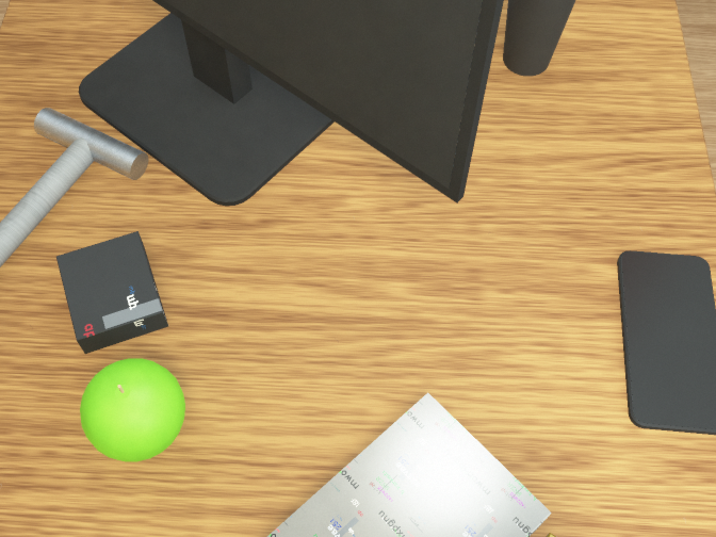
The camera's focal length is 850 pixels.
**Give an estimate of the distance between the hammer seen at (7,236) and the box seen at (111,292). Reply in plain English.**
approx 11.2 cm

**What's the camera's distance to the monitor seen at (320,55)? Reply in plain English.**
About 63.0 cm.

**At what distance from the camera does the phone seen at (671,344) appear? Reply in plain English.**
That's 68.6 cm.

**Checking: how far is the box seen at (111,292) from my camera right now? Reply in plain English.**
Its depth is about 68.3 cm.

